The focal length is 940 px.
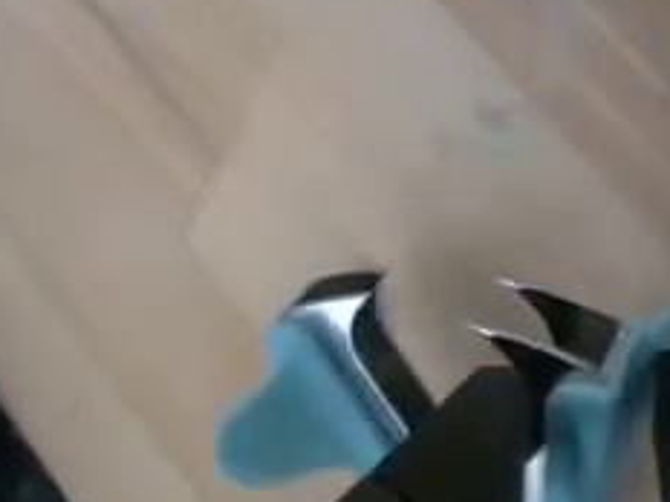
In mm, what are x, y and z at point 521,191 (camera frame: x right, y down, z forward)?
(25, -8, 122)

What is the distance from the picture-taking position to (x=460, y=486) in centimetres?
7.1

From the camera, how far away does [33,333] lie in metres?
0.23

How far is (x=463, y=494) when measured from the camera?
70 millimetres

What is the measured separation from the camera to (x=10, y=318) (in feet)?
0.77

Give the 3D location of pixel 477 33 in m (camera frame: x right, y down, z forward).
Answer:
(0.019, -0.028, 0.120)

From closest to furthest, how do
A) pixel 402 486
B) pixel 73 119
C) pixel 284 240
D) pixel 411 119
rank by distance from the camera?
pixel 402 486 < pixel 411 119 < pixel 284 240 < pixel 73 119

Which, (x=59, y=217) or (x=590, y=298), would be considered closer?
(x=590, y=298)

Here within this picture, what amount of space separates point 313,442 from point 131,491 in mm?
109

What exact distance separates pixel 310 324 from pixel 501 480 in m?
0.05

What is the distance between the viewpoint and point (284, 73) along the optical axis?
147 millimetres

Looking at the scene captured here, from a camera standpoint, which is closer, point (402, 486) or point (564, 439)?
point (402, 486)

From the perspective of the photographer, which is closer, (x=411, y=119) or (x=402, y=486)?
(x=402, y=486)

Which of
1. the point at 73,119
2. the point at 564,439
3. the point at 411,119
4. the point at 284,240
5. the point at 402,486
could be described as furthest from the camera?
the point at 73,119

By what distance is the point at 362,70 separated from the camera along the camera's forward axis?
5.35 inches

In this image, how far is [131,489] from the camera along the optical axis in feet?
0.71

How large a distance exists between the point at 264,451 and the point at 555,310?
4.2 centimetres

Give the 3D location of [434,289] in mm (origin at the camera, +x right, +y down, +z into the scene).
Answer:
(15, 6, 138)

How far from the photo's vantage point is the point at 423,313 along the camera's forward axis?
0.461 ft

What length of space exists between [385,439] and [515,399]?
0.03m

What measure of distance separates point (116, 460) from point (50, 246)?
0.161 ft

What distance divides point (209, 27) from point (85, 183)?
5.3 cm

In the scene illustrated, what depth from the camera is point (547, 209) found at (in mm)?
120
